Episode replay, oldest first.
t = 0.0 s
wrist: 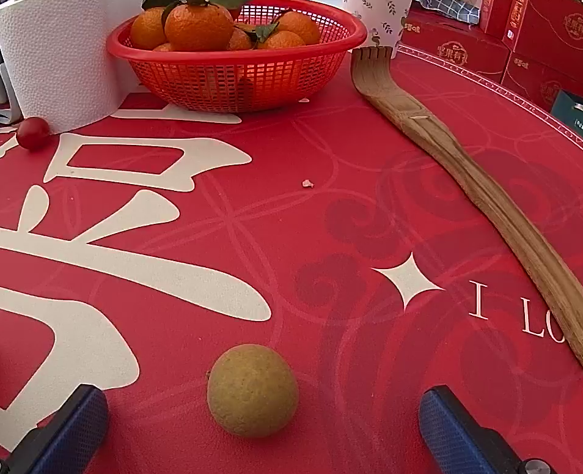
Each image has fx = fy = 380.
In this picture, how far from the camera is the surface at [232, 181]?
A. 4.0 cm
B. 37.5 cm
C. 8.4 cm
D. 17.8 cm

D. 17.8 cm

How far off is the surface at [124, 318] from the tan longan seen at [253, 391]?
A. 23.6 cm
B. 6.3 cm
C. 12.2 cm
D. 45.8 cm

B. 6.3 cm

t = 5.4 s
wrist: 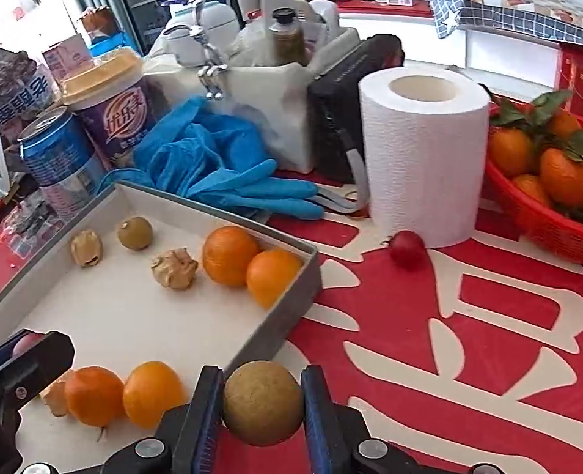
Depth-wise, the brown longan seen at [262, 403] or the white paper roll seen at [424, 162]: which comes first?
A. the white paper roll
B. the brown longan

B. the brown longan

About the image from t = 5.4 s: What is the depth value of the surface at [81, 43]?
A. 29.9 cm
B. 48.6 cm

A. 29.9 cm

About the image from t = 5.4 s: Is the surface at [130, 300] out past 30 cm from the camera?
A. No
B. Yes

A. No

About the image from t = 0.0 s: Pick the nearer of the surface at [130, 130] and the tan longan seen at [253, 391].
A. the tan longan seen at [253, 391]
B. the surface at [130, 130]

A. the tan longan seen at [253, 391]

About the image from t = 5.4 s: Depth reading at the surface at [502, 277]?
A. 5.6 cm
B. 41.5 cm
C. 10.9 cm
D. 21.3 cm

D. 21.3 cm

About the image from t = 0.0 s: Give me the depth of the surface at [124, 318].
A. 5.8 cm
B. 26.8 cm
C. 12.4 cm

C. 12.4 cm

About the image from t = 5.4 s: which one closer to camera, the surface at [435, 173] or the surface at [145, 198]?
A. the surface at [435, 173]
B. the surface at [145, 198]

A. the surface at [435, 173]

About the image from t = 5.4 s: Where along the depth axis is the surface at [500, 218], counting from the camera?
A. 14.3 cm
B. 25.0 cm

B. 25.0 cm

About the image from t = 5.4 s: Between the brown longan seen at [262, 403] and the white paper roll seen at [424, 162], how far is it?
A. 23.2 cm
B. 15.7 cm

B. 15.7 cm

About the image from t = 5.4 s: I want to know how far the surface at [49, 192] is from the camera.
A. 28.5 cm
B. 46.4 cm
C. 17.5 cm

A. 28.5 cm

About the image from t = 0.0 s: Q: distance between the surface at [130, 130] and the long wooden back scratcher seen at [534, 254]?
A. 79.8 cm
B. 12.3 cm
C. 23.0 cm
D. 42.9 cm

C. 23.0 cm

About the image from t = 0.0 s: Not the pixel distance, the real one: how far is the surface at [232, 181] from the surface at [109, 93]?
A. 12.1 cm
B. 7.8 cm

A. 12.1 cm

